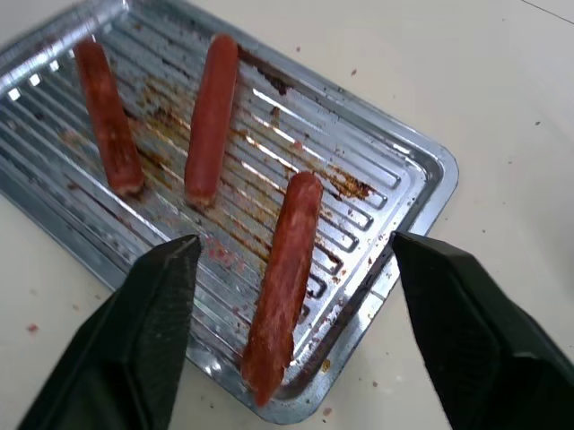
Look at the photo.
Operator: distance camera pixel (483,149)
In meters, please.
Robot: 0.195 meters
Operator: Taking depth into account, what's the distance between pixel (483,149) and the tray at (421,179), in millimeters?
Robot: 46 millimeters
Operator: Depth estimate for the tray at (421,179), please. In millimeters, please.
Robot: 182 millimeters
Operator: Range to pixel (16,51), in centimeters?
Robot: 21.6 centimeters
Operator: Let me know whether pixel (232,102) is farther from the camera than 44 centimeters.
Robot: no
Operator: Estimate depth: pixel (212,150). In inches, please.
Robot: 6.9 inches
